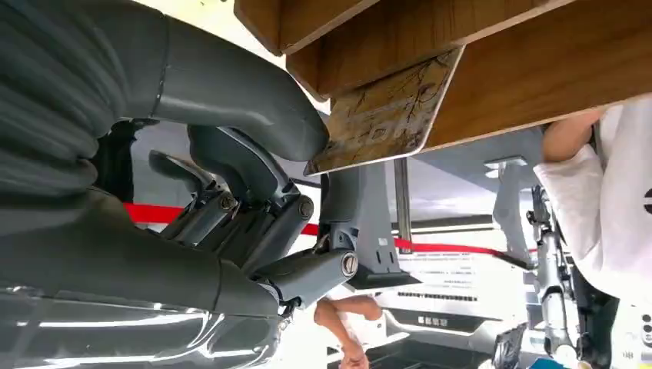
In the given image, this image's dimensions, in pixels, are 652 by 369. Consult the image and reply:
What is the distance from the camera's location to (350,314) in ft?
6.821

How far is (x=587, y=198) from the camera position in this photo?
2.238 ft

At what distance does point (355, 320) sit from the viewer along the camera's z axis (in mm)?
2077

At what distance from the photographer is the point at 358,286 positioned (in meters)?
1.157

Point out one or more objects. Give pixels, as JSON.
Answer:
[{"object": "wooden card rack", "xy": [539, 69]}, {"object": "brown patterned card", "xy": [384, 115]}]

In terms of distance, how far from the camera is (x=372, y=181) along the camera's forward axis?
1407 millimetres

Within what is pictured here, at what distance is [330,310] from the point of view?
6.932 ft

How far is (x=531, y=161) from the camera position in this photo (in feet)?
10.262
